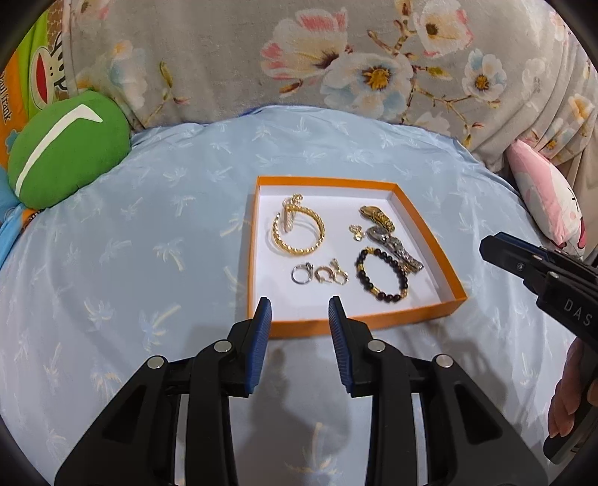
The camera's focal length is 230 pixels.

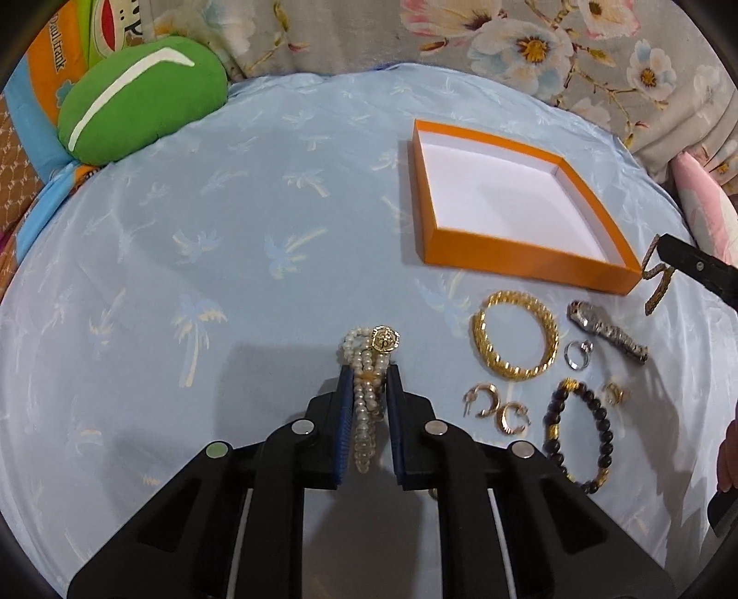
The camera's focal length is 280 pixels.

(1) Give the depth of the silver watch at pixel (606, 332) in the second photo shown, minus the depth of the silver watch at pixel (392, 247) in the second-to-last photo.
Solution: -10.1 cm
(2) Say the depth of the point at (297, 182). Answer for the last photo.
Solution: 23.3 cm
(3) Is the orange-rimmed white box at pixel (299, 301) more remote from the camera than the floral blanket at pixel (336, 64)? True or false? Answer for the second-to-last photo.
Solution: false
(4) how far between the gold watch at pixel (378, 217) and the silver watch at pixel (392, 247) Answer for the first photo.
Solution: 5.1 cm
